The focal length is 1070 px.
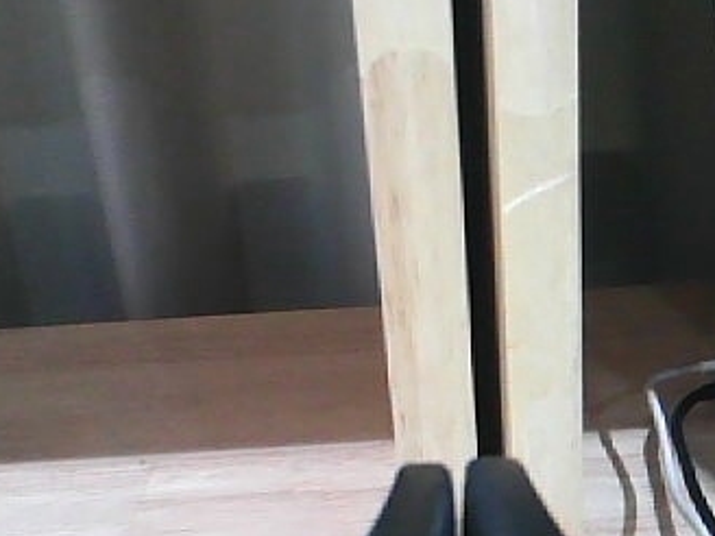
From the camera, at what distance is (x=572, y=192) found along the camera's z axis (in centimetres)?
20.2

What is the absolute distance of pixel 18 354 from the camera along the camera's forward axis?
1.949 ft

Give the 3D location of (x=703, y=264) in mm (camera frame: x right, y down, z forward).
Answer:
(196, -2, 604)

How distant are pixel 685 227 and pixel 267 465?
28.2cm

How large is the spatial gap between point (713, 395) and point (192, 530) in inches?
8.65

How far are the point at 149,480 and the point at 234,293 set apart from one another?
20.1 cm

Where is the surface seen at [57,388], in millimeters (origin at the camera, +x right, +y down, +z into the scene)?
(-146, 59, 551)

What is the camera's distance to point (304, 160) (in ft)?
2.05

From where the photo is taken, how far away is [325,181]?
0.63 meters

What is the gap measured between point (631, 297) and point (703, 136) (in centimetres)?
10.3

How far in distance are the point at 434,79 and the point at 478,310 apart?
0.05 meters

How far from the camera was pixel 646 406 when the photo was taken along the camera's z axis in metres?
0.46

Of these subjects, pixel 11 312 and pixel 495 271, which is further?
pixel 11 312

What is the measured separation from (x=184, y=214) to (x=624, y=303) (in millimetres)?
256

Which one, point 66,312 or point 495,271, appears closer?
point 495,271

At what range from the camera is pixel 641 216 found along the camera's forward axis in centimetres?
59.6

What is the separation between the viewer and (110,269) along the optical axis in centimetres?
64.9

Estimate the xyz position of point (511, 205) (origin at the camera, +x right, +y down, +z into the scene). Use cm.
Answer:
(2.9, -1.2, 20.2)

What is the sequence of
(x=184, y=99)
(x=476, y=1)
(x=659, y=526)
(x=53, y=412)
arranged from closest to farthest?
1. (x=476, y=1)
2. (x=659, y=526)
3. (x=53, y=412)
4. (x=184, y=99)

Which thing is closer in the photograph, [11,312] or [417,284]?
[417,284]

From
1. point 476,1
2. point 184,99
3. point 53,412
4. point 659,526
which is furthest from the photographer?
point 184,99

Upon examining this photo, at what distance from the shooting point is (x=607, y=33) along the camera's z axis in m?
0.57

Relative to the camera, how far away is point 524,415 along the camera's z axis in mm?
218
